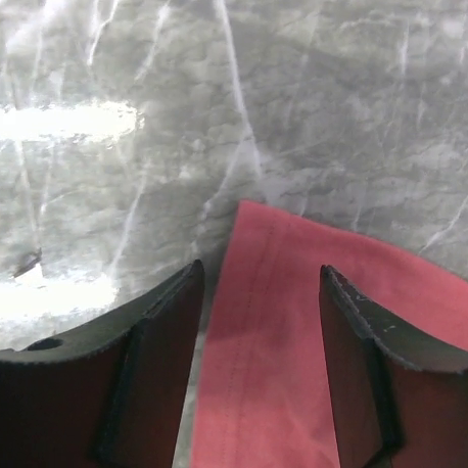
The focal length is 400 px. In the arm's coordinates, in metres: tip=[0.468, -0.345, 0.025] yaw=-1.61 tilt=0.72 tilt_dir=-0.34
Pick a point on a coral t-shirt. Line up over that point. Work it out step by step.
Coral t-shirt: at (268, 385)
Spot straight below the gripper: (255, 266)
Offset right in the picture ~ 0.005 m
Offset up in the picture ~ -0.055 m
Picture right, in the arm's axes = (cos(yaw), sin(yaw)) = (cos(-1.61), sin(-1.61)) = (-0.039, -0.999)
Picture up, in the arm's axes = (-sin(yaw), cos(yaw)) = (0.999, -0.039)
Move = offset right * picture right + offset up * picture up = 0.005 * (-0.039, -0.999) + (-0.055) * (0.999, -0.039) = (-0.055, -0.003) m
Target = tip + move = (0.468, -0.345) + (-0.055, -0.003) = (0.413, -0.348) m
Distance to move = sqrt((-0.055)**2 + (-0.003)**2) = 0.055 m
Lined up to begin with (within 0.02 m)? 0.055 >= 0.02, so no
